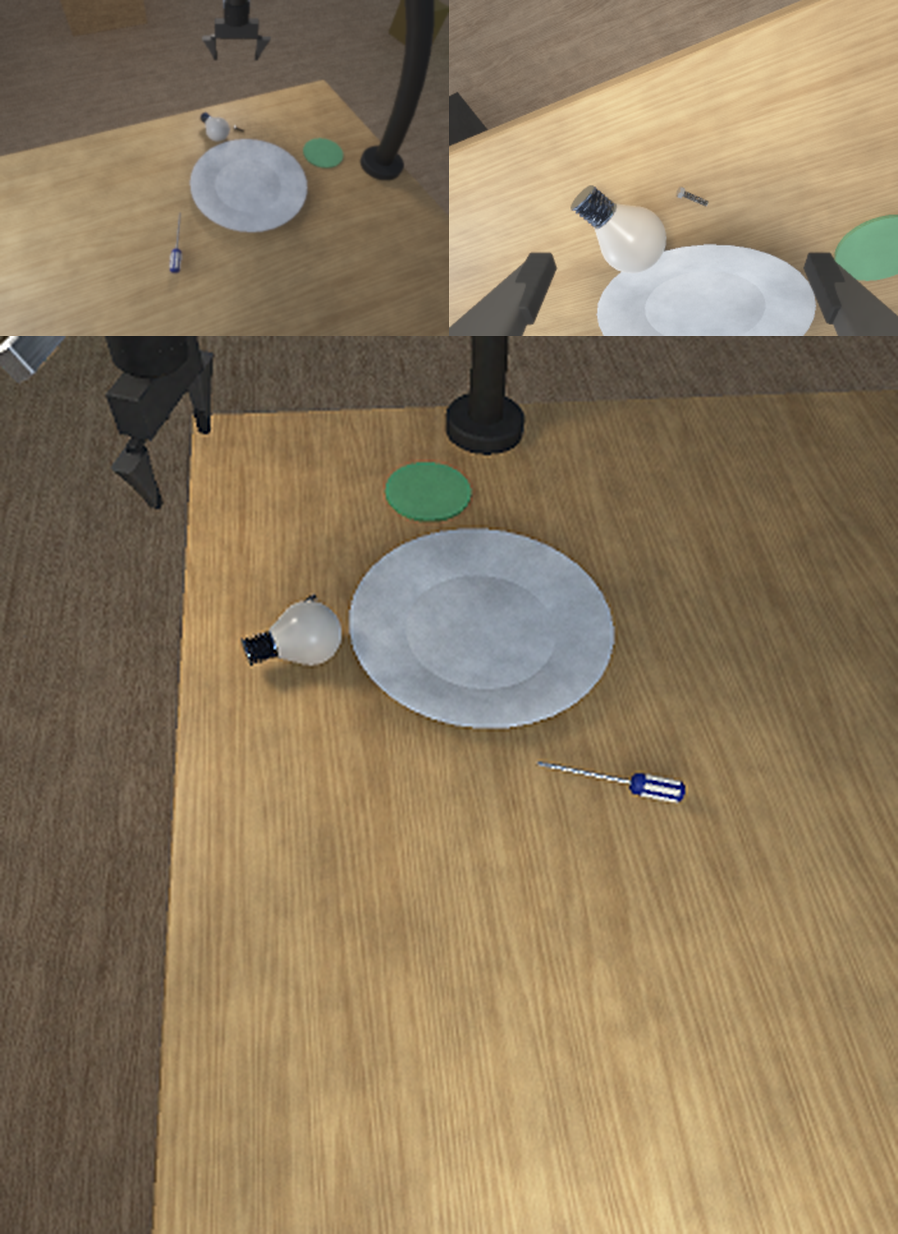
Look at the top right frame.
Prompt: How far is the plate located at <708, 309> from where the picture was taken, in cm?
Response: 36.0 cm

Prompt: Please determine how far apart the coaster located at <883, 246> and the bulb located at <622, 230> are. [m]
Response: 0.262 m

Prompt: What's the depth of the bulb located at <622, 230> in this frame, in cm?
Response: 24.0 cm

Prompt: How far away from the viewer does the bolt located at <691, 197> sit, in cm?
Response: 26.8 cm

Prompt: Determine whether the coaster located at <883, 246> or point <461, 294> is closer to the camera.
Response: The coaster located at <883, 246>

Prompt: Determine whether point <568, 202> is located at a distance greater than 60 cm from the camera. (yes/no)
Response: No

